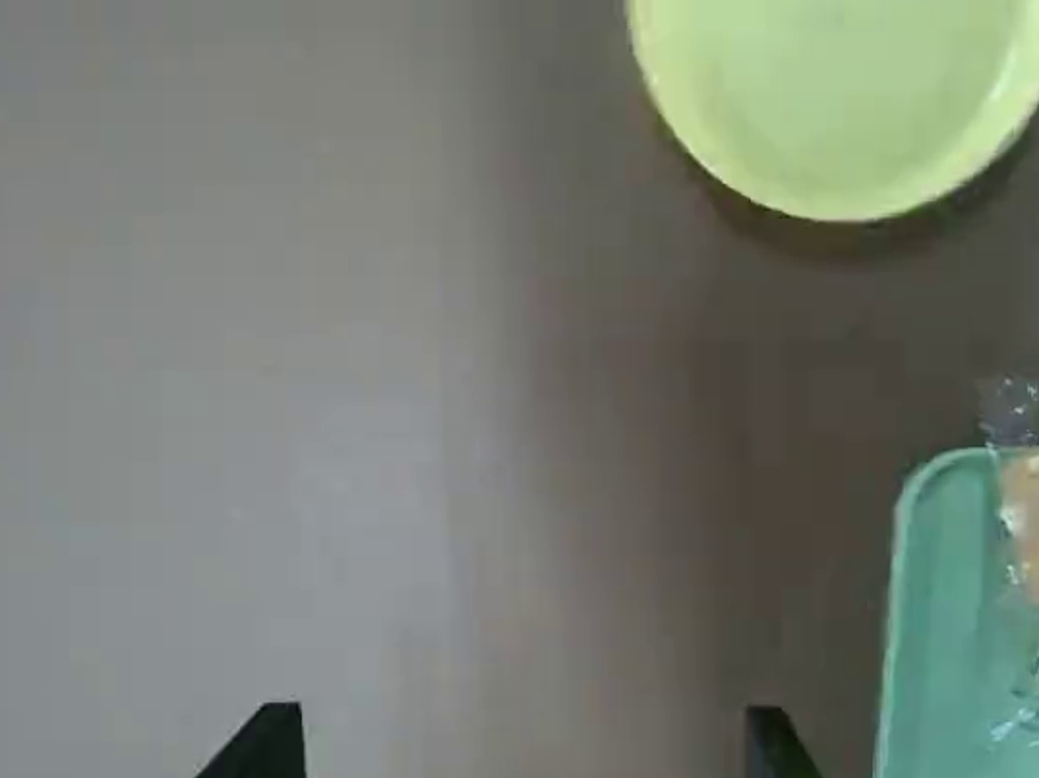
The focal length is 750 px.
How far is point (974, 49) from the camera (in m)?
0.325
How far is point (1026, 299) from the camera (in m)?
0.353
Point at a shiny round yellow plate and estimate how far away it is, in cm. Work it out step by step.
Location: (832, 109)
Edge pixels: (658, 109), (1034, 109)
Size in pixels = 1034 - 658 = 376 px
Real size ~ 16.3 cm
Distance = focal length * real size / size in pixels = 750 * 16.3 / 376 = 32.5 cm
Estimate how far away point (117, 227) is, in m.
0.337
